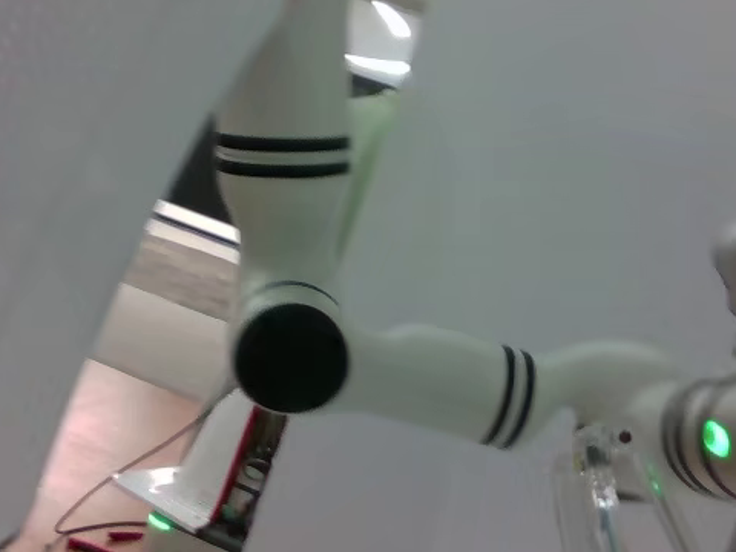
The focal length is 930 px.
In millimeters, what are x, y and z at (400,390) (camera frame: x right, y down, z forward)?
(18, 64, 520)

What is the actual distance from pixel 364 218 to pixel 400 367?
0.945 feet

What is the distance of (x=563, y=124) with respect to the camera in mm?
746

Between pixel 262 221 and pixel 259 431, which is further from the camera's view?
pixel 259 431

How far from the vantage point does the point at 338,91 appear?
0.461 metres

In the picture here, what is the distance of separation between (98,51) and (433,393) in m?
0.309

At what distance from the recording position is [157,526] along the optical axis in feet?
5.812

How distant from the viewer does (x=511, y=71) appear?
75.8 centimetres

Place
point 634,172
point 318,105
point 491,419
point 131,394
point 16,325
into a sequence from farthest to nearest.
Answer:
point 131,394 > point 634,172 > point 491,419 > point 318,105 > point 16,325

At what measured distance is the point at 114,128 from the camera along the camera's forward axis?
291mm

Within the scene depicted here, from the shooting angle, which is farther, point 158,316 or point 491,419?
point 158,316

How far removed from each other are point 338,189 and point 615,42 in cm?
36.5

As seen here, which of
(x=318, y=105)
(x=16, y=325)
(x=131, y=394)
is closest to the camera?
(x=16, y=325)

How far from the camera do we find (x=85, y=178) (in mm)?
286

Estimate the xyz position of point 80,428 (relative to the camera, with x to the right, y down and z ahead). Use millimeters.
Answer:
(-696, 370, 2330)

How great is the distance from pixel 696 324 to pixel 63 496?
1647 millimetres

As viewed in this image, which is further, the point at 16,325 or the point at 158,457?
the point at 158,457

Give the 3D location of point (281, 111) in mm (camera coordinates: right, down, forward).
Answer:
(-42, -80, 452)

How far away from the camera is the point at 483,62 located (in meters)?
0.763

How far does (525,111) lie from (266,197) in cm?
35.0

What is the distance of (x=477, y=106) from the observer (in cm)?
76.4

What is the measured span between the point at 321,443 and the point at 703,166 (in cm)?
38.8

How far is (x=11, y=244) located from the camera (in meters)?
0.263
